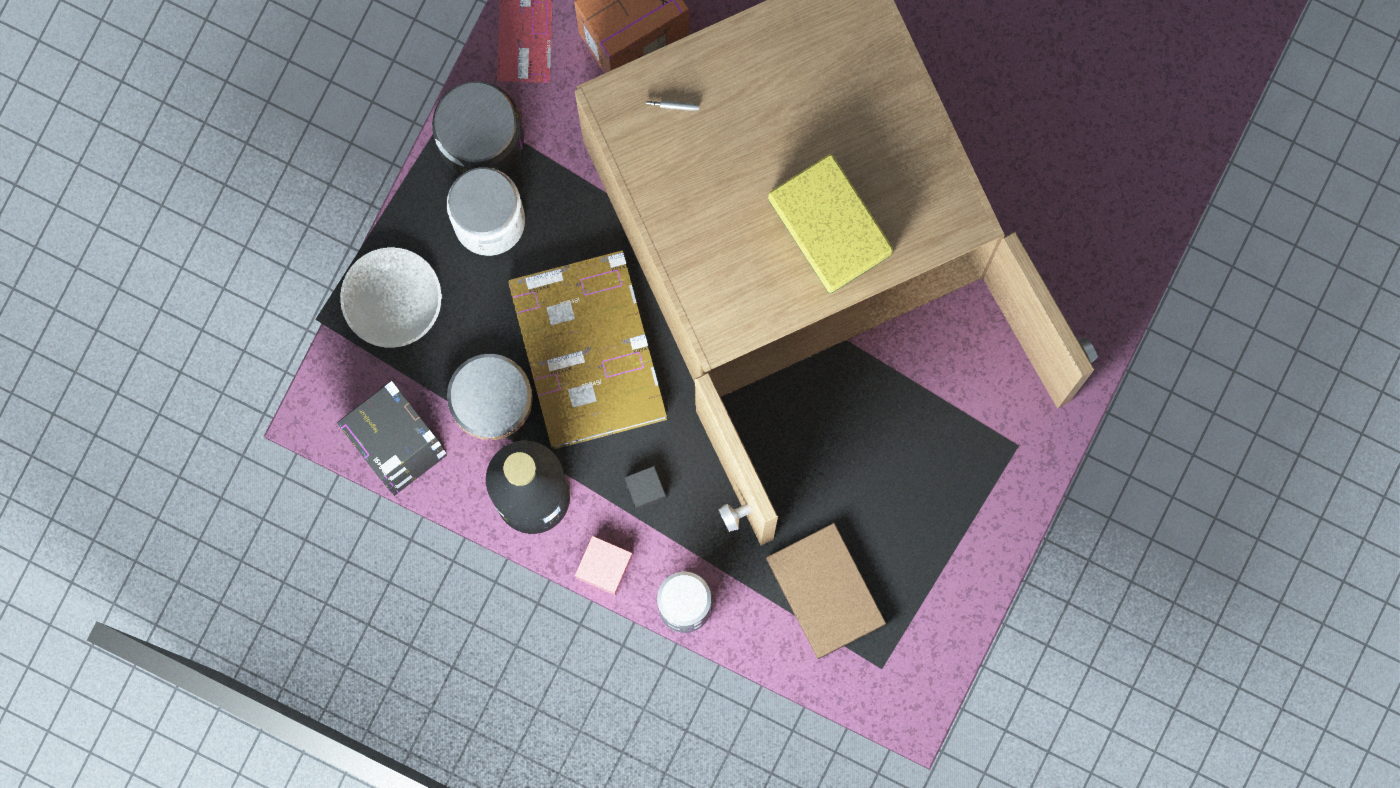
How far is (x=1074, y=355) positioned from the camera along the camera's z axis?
3984 millimetres

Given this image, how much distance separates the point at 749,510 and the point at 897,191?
1.156 feet

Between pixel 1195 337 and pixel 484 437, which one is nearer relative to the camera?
pixel 484 437

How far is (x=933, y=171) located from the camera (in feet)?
13.14

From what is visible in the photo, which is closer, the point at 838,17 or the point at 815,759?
the point at 838,17

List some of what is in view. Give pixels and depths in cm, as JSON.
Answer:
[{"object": "bowl", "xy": [390, 297], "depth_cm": 427.2}, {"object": "bottle", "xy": [528, 487], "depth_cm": 399.9}]

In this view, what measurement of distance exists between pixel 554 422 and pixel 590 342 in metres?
0.09

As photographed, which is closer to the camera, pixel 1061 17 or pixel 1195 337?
pixel 1061 17

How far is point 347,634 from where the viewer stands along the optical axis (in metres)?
4.87

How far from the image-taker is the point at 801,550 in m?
4.22

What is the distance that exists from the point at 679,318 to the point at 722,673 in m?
0.95

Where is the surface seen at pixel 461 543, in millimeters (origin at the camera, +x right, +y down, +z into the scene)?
(-277, 174, 4879)

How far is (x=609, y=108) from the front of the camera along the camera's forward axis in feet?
13.16

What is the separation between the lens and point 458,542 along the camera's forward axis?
487.9 cm

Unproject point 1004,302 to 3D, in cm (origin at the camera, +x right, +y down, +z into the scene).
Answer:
(30.5, -9.2, 421.6)

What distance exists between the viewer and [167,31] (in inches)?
194.79

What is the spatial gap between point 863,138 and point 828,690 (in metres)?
0.59

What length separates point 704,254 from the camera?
13.110 ft
